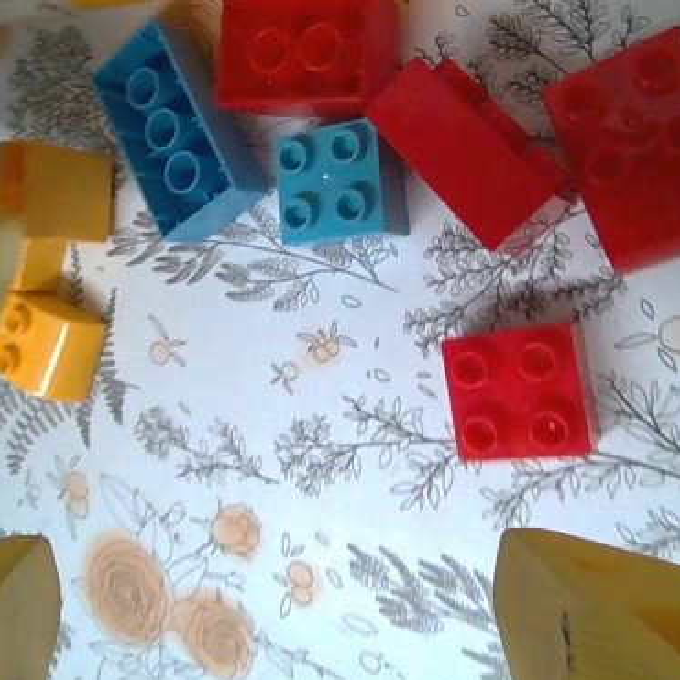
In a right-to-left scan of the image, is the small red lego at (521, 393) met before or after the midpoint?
before
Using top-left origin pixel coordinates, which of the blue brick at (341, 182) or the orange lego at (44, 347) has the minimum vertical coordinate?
the blue brick
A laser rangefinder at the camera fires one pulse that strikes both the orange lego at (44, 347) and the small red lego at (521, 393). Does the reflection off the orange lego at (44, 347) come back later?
yes
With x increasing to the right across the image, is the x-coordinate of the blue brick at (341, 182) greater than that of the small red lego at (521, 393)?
no
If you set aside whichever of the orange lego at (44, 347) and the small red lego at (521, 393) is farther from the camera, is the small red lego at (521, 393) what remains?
yes
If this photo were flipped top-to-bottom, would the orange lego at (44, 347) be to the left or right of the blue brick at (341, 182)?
left
